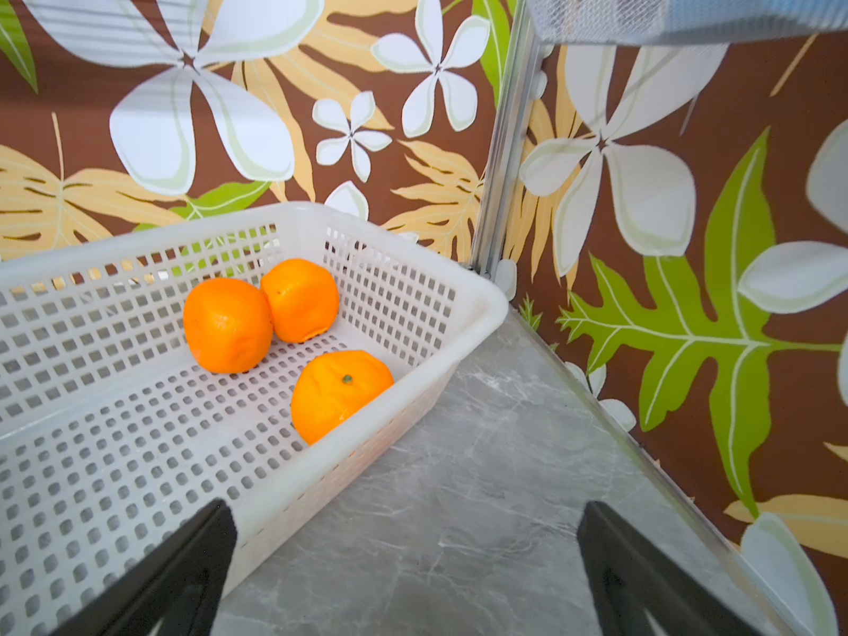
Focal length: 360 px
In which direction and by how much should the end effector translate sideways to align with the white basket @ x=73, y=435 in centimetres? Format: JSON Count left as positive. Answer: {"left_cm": 23.6}
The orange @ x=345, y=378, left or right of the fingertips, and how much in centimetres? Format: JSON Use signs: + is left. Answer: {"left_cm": 4.3}
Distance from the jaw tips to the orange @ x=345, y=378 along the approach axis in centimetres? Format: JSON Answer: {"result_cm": 14.0}
